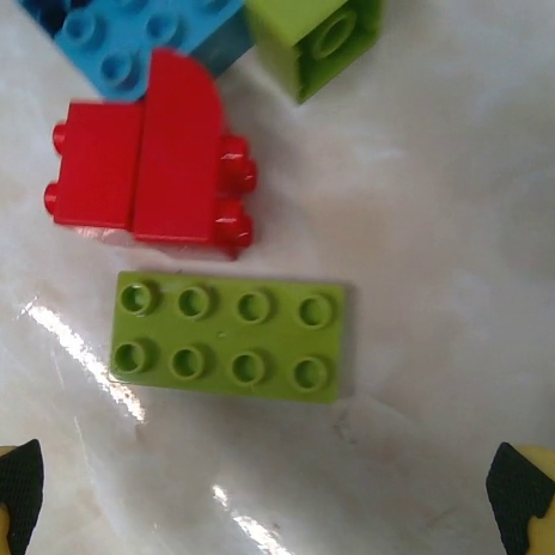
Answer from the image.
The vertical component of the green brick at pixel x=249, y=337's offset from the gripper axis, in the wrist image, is 6 millimetres up.
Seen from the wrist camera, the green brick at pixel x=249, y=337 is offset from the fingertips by 4 millimetres to the left.
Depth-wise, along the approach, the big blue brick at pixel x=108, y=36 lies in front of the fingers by 79 millimetres.
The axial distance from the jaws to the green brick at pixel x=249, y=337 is 40 millimetres.
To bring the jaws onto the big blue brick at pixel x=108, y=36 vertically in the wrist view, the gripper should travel 80 millimetres up.
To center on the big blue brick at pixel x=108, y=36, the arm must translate left.
